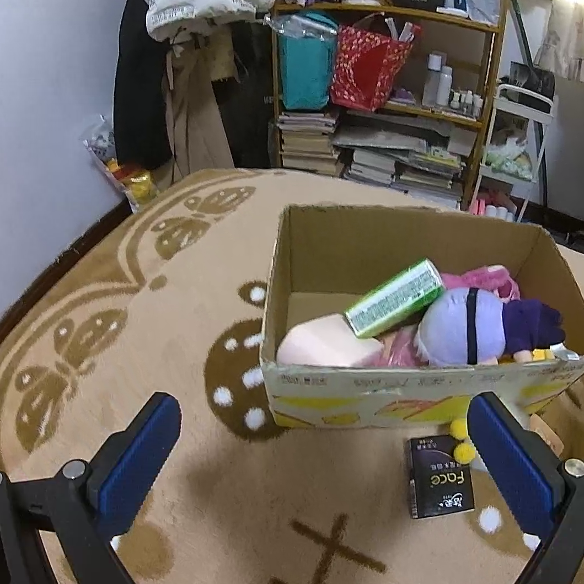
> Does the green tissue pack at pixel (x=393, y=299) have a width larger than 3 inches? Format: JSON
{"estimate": false}
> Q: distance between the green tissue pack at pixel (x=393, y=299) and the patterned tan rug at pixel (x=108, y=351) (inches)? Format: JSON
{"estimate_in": 11.0}
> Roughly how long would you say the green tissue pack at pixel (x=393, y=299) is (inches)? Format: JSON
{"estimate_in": 3.0}
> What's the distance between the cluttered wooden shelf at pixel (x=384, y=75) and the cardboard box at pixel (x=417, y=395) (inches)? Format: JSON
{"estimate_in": 36.4}
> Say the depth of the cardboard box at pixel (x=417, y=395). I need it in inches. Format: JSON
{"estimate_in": 8.0}
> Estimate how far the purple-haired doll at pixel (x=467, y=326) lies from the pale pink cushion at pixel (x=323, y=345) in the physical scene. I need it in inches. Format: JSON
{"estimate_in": 3.9}
